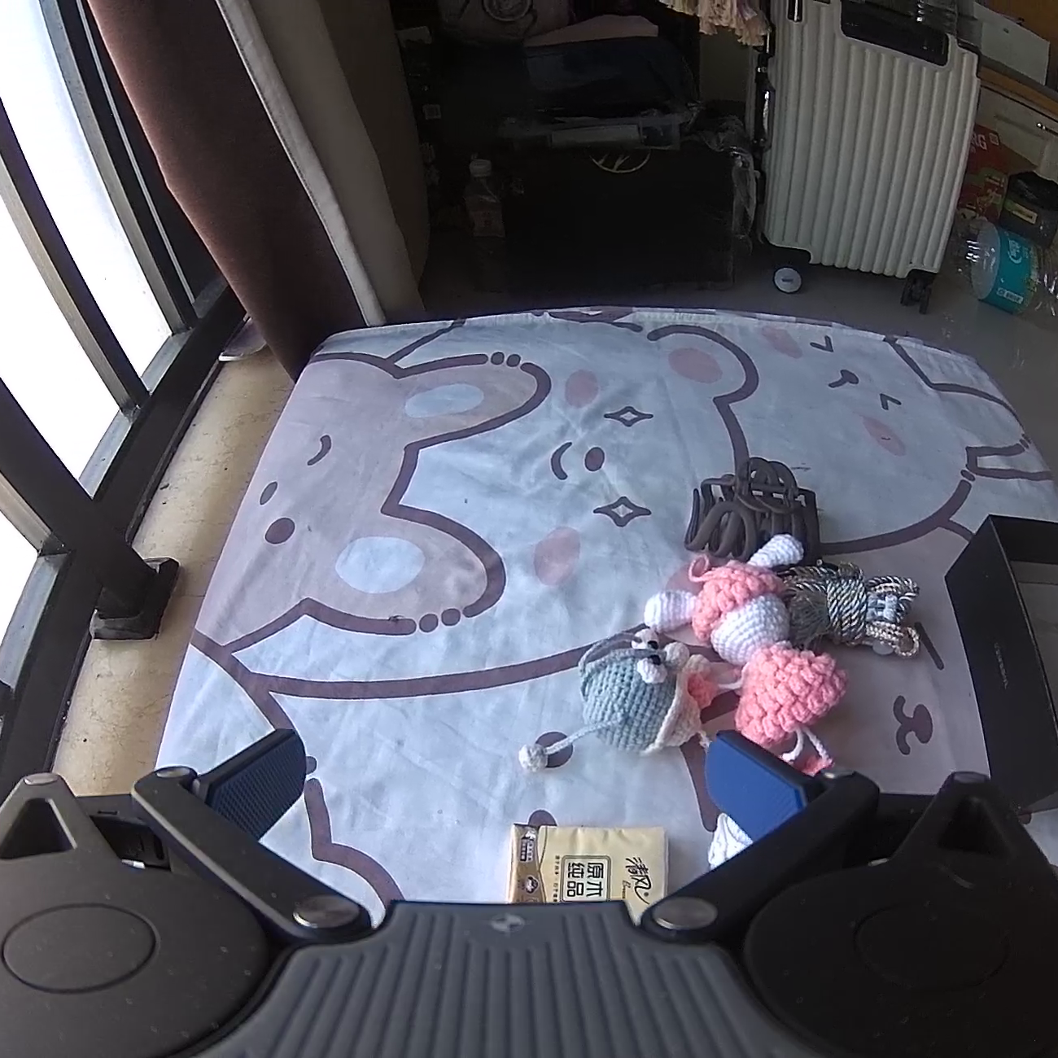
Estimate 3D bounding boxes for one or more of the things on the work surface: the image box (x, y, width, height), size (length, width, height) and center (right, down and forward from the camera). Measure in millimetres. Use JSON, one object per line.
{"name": "gray crochet toy", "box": [518, 630, 197, 142], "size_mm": [104, 55, 53], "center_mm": [46, 89, 296]}

